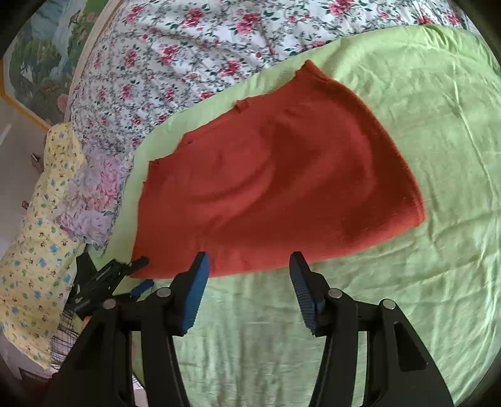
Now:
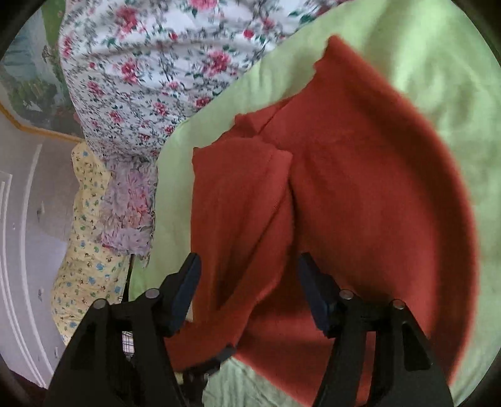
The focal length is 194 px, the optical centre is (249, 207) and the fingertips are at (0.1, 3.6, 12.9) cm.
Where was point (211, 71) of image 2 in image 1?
[223, 73]
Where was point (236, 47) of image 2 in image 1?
[248, 61]
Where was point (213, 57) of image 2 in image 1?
[230, 64]
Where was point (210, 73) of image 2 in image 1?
[222, 74]
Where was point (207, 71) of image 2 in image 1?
[220, 72]
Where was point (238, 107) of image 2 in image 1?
[237, 98]
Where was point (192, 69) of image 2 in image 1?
[212, 67]
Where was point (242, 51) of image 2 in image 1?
[249, 65]
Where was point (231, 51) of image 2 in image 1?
[243, 63]
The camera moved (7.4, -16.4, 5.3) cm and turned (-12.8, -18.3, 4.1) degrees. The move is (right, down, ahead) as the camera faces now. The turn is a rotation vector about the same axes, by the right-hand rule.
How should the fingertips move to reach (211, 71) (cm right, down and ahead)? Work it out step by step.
Match in image 1: (223, 73)
Lens distortion: too large to triangulate
Estimated depth ≈ 21.8 cm
Right of the camera ≈ -5.3 cm
Down from the camera ≈ -19.0 cm
From the fingertips = (right, down, depth) - fingertips = (-5.3, -19.0, 21.8) - (0.1, 3.6, 12.9) = (-5.4, -22.6, 8.9) cm
Is that point where the fingertips would close? no
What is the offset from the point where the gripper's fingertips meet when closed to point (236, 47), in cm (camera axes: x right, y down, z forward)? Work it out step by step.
Match in image 1: (248, 61)
Lens distortion: too large to triangulate
Estimated depth ≈ 17.1 cm
Right of the camera ≈ -1.4 cm
Down from the camera ≈ -18.9 cm
From the fingertips = (right, down, depth) - fingertips = (-1.4, -18.9, 17.1) - (0.1, 3.6, 12.9) = (-1.5, -22.5, 4.2) cm
Is that point where the fingertips would close? no
